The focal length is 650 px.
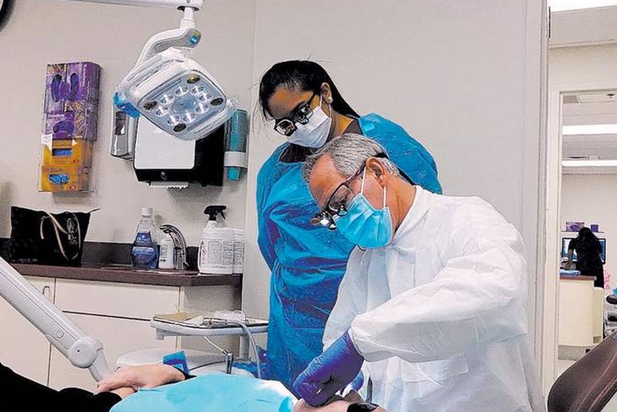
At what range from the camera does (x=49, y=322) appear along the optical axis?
1485 millimetres

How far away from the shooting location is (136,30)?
3.12 m

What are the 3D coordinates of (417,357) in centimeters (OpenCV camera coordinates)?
(21, 29, 123)

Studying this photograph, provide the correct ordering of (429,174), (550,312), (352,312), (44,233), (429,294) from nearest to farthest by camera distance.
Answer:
(429,294)
(352,312)
(429,174)
(44,233)
(550,312)

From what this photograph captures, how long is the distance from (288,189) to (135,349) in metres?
0.85

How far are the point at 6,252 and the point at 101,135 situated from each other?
73 cm

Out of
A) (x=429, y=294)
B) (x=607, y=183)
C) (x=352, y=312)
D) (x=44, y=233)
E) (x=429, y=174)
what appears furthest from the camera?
(x=607, y=183)

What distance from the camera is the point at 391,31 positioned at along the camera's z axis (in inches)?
94.3

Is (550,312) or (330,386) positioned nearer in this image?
(330,386)

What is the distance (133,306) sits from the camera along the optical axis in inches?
95.2

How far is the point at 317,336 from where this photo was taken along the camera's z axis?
2.06 metres

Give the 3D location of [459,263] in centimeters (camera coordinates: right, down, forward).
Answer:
(30, 11, 129)

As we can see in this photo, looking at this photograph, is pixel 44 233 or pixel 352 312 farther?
pixel 44 233

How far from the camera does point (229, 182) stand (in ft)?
9.20

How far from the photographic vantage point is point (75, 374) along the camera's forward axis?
97.1 inches

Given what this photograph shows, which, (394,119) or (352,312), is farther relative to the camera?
(394,119)

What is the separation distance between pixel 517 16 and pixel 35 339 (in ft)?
7.06

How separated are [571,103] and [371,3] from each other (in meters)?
3.75

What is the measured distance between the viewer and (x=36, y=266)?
2.60 meters

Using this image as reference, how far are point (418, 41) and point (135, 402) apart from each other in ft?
5.28

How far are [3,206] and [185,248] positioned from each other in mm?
1168

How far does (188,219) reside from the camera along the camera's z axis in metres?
2.89

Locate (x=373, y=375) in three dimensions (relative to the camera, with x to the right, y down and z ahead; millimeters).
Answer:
(158, 409, 1550)
